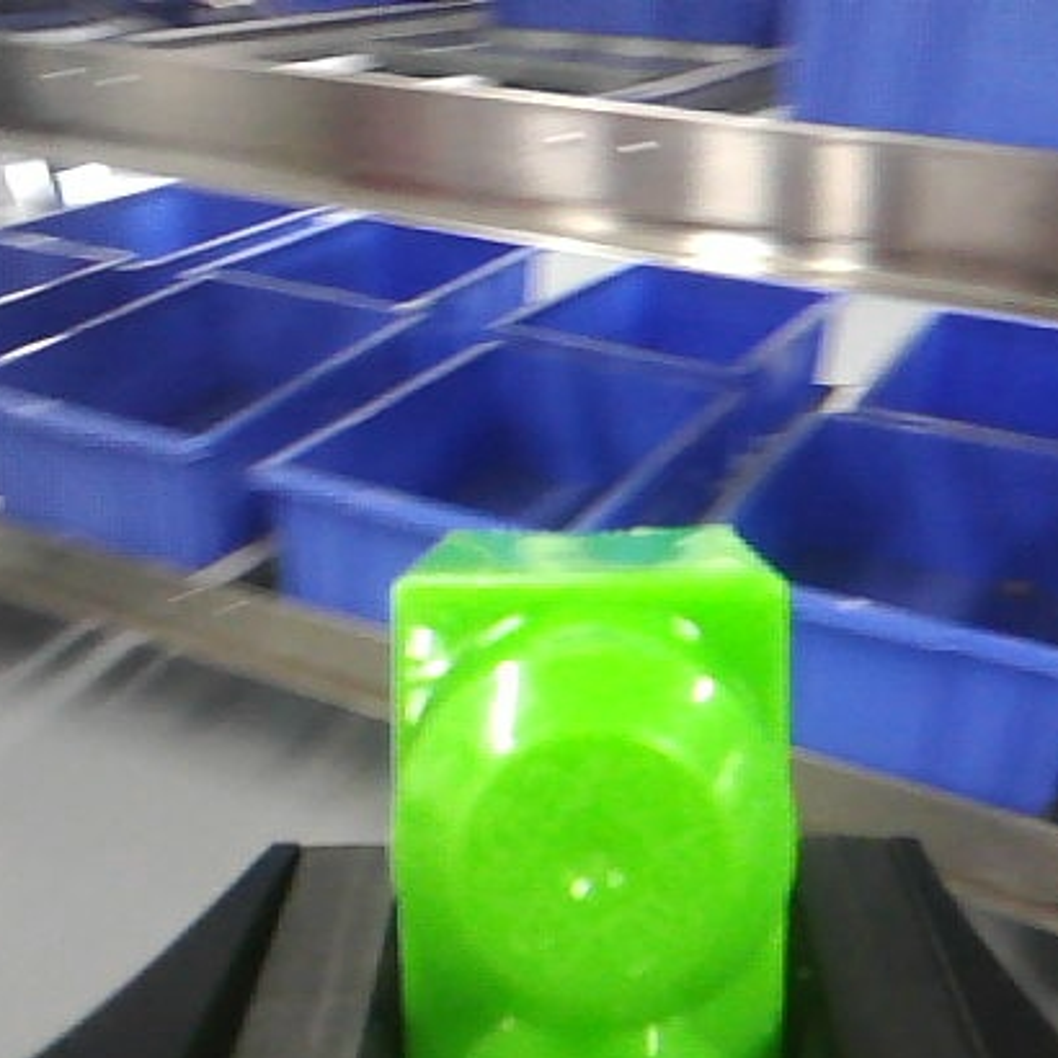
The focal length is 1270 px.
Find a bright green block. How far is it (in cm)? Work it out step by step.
Pixel: (589, 827)
Endpoints: (393, 882), (793, 882)
Size in the image = 793 - 393 = 400 px
Physical size: about 3.2 cm
Distance from the camera = focal length * physical size / size in the image = 1270 * 3.2 / 400 = 10.2 cm
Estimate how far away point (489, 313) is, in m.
1.87
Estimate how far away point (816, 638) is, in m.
1.08
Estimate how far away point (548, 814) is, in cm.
10.0
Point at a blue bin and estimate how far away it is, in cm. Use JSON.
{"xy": [938, 710], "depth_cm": 108.2}
